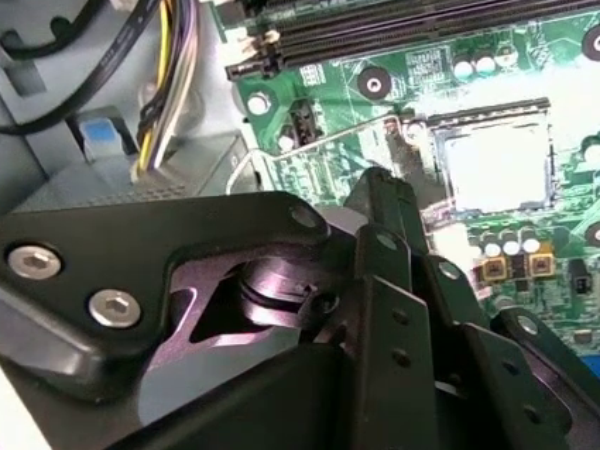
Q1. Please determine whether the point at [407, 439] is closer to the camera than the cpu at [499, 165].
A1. Yep

